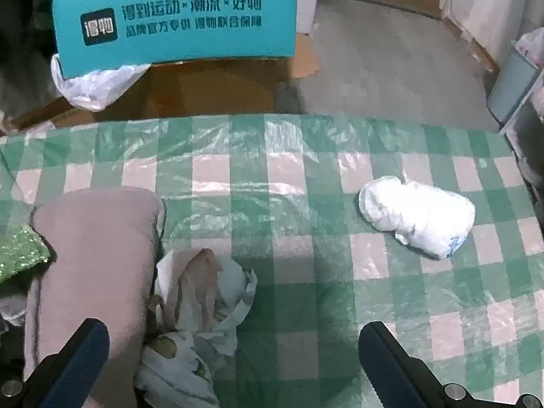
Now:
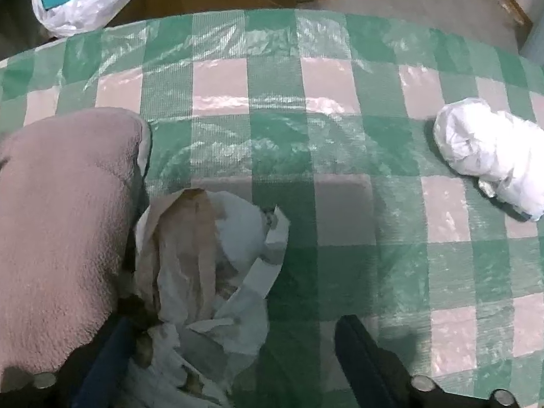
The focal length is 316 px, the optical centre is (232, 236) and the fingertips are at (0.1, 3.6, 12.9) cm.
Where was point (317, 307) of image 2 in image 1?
[274, 324]
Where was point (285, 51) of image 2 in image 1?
[256, 148]
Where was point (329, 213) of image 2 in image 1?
[283, 262]
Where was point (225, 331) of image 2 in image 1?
[218, 340]
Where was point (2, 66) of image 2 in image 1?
[41, 137]
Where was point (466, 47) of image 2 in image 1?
[395, 129]
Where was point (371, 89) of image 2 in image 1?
[316, 174]
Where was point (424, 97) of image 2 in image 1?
[357, 175]
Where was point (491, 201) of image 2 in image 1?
[407, 247]
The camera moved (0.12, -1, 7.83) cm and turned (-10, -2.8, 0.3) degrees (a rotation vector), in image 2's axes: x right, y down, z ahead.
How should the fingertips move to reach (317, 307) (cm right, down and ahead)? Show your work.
Match in image 1: (274, 324)
Lens distortion: small
Without the rotation = (274, 324) rotated by (10, 2.8, -0.3) degrees = (289, 267)
Parallax in y = 267 - 307 = -40 px
Pixels from centre = 267 - 236 = 31 px
Depth = (focal length * move down - pixels from centre * move ahead) / parallax = (316 * (-1) - 31 * 7.83) / (-40) = (-316 - 242.73) / (-40) = -558.73 / (-40) = 14.0 cm
Right of the camera ~ 3.9 cm
Down from the camera ~ 3.3 cm
From the fingertips = (right, down, depth) - fingertips = (3.9, 3.3, 14.0) - (0.1, 3.6, 12.9) = (3.8, -0.3, 1.1) cm
Between the fingers? maybe
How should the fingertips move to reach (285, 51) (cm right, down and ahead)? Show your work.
Match in image 1: (256, 148)
Lens distortion: too large to triangulate
Depth by eye ~ 15.2 cm
Right of the camera ~ 2.9 cm
Down from the camera ~ -10.3 cm
From the fingertips = (right, down, depth) - fingertips = (2.9, -10.3, 15.2) - (0.1, 3.6, 12.9) = (2.8, -13.9, 2.3) cm
Between the fingers? no
